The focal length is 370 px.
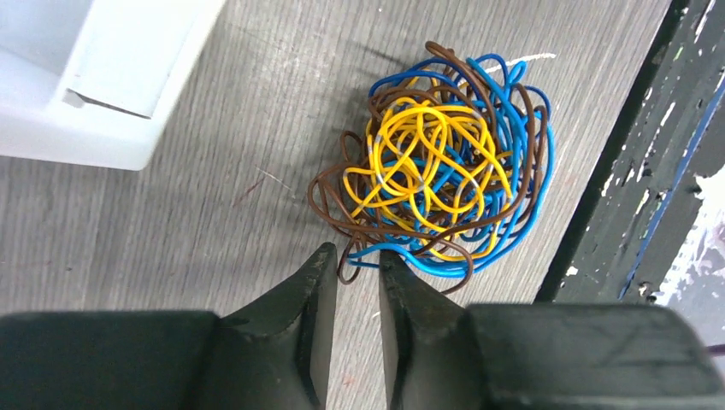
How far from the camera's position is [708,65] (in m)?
0.219

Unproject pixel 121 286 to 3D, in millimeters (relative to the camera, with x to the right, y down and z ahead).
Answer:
(-91, 30, 139)

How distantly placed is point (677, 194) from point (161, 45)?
0.308m

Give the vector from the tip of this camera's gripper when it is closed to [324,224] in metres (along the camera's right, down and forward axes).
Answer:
(-0.014, -0.010, 0.013)

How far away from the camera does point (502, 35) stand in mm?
165

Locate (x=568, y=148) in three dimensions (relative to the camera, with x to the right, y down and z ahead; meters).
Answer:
(0.113, -0.032, 0.201)

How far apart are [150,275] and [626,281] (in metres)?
0.292

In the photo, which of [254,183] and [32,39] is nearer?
[32,39]

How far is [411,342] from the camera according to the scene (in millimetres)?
68

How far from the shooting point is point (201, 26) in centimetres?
9.5

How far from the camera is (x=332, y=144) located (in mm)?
152

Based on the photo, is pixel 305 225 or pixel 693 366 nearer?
pixel 693 366

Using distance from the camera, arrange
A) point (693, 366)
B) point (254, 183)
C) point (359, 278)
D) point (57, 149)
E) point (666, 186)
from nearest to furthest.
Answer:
1. point (693, 366)
2. point (57, 149)
3. point (254, 183)
4. point (359, 278)
5. point (666, 186)

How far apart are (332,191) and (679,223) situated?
262 mm

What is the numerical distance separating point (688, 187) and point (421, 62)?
0.225 m

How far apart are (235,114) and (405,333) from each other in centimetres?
10.1

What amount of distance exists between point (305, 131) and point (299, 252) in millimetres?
53

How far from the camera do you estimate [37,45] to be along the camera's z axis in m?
0.108

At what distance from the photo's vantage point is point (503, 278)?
0.704 feet

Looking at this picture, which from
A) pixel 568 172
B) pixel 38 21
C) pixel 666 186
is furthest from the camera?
pixel 666 186

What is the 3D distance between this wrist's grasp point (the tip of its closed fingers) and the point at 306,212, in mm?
28

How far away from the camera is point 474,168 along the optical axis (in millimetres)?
132

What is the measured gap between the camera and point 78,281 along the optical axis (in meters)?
0.133

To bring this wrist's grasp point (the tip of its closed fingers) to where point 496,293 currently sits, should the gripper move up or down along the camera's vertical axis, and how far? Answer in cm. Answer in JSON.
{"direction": "down", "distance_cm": 3.3}

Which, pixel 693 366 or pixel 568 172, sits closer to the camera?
pixel 693 366

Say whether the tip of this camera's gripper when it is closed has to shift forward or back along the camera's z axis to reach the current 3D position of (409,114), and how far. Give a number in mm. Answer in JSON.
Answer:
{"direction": "back", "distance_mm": 23}

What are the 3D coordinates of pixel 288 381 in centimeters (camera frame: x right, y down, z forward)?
(-1.3, 3.1, 6.6)
